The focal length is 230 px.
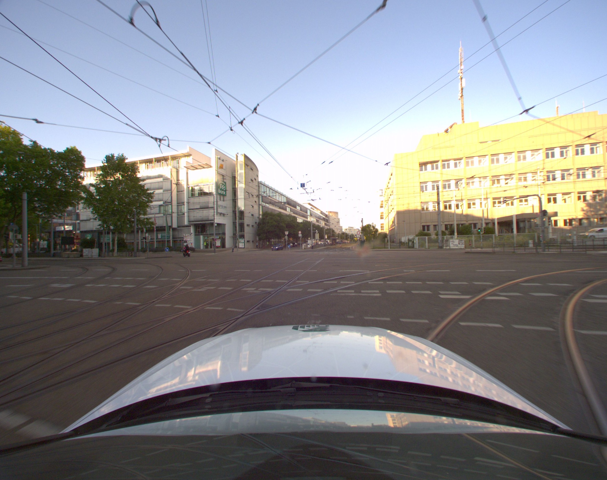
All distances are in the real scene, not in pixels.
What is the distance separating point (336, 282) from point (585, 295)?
6.86 metres

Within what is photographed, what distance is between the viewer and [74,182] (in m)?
42.7

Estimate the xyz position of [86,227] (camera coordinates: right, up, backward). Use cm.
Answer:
(-6673, 334, -6844)

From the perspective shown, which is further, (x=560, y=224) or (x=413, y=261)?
(x=560, y=224)

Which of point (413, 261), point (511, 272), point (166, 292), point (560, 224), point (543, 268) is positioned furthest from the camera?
point (560, 224)

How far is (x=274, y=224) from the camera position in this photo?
61.5 meters

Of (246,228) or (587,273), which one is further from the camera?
(246,228)

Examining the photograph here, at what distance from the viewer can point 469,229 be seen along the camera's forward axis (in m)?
46.5

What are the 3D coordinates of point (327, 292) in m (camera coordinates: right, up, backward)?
(0.62, -1.65, -7.12)

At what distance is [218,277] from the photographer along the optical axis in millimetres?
10915

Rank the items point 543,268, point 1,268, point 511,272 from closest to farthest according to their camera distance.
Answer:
point 511,272, point 543,268, point 1,268

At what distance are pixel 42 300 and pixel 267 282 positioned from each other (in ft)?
22.7

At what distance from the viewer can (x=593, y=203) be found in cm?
4441

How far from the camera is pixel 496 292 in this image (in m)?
6.57

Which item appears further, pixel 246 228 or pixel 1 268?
pixel 246 228

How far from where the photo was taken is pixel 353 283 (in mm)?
8574

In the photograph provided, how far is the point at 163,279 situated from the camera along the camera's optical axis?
11062 millimetres

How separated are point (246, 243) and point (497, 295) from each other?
189ft

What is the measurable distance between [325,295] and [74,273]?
17.5 meters

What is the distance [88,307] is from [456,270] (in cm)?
1438

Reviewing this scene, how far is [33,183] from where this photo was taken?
37.9 m

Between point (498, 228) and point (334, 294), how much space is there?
55243mm

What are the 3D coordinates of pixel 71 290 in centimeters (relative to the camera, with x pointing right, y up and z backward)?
(-886, -191, -850)
